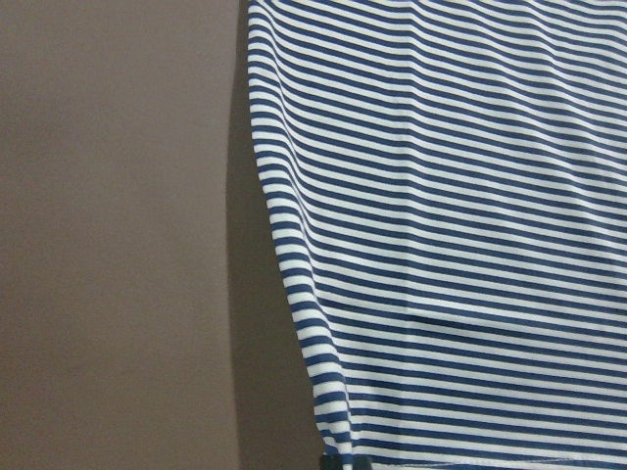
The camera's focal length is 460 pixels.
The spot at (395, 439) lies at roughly 204 mm from the camera.
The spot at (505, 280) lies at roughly 230 mm from the camera.
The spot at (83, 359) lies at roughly 184 mm from the camera.
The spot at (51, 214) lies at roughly 188 mm from the camera.
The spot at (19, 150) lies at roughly 189 mm from the camera.
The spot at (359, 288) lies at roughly 212 mm from the camera.
